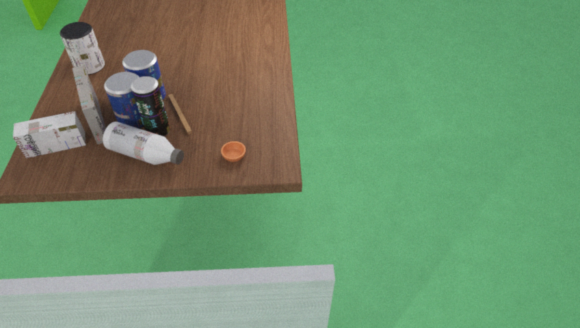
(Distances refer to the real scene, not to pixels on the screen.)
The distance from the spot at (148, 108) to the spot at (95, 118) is 11cm.
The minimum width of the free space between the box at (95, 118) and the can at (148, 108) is 8cm.
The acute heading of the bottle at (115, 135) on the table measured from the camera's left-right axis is 22°.
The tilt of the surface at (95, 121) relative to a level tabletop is 90°.
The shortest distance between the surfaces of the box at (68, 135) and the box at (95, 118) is 2cm.
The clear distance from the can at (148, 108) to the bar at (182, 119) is 3cm.
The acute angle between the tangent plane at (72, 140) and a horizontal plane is 90°.
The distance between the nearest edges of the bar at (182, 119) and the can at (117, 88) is 5cm.
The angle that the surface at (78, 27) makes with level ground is 0°.
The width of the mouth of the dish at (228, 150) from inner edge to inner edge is 5cm.
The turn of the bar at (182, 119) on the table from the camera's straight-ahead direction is 27°.
